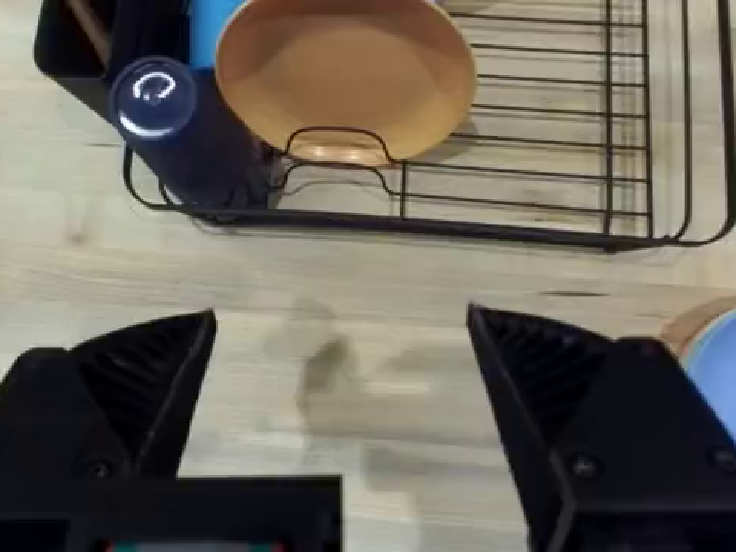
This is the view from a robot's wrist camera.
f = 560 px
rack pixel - [526, 184]
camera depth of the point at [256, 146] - 40.7 centimetres
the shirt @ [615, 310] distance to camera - Shirt not visible
